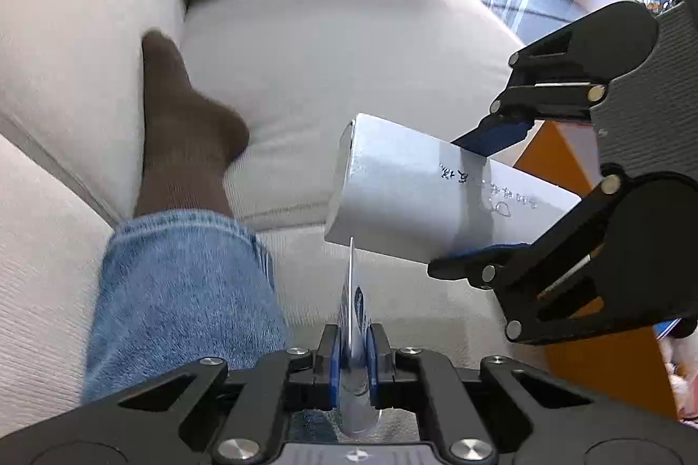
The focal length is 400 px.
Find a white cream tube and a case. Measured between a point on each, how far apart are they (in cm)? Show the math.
White cream tube: pixel (352, 309), depth ≈ 14.1 cm
Case: pixel (407, 199), depth ≈ 20.6 cm
Difference across the image ≈ 5.4 cm
Depth difference = 20.6 − 14.1 = 6.5 cm
Distance = √(difference across the image² + depth difference²) = √(5.4² + 6.5²) = 8.5 cm
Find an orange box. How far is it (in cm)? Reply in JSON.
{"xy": [635, 362], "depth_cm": 20.6}
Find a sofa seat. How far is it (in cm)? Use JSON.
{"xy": [332, 61], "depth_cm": 50.8}
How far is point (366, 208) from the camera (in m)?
0.205
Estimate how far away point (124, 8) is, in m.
0.338
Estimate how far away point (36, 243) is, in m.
0.183
